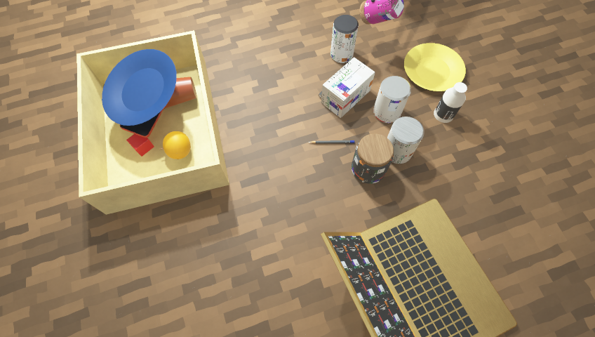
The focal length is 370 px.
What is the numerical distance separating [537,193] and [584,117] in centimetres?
28.2

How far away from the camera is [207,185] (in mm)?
897

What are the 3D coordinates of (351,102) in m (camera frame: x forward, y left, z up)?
(0.987, -0.143, 0.173)

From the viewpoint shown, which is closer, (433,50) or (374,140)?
(374,140)

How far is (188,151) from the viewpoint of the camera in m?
0.92

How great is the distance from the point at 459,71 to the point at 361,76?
30.2 centimetres

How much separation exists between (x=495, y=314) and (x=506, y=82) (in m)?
0.63

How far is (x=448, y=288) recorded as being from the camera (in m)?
0.80

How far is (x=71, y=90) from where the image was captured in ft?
3.45

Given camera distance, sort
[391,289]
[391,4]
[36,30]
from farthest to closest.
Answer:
1. [36,30]
2. [391,4]
3. [391,289]

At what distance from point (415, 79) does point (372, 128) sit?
19.3 centimetres

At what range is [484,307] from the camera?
2.585ft

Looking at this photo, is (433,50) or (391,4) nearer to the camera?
(391,4)

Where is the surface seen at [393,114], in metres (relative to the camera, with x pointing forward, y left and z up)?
(0.952, -0.244, 0.137)

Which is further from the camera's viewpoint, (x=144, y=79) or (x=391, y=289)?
(x=144, y=79)

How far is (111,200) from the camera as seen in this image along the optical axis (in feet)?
2.75

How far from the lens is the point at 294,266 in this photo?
0.84m

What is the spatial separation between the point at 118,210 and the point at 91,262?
0.13 m

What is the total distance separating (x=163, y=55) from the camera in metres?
0.92

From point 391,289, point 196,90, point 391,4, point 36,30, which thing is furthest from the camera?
point 36,30

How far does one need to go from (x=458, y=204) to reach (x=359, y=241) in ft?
0.89

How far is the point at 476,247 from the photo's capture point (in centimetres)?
85.3

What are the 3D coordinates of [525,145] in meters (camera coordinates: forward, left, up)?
(0.961, -0.586, 0.059)
